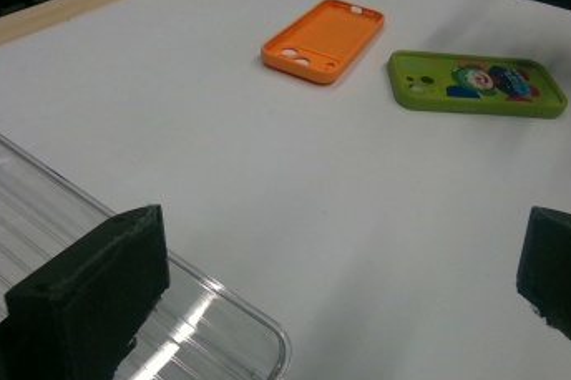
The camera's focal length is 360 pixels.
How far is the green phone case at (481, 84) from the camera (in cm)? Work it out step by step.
True size ~ 15.2 cm
Edges: (391, 79), (560, 89)
Size in pixels = sqrt((560 - 391)**2 + (89 - 79)**2) = 169 px
Distance from the camera = focal length * true size / size in pixels = 360 * 15.2 / 169 = 32.4 cm
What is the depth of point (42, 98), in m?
0.28
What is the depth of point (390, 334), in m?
0.19
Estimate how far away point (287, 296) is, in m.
0.20
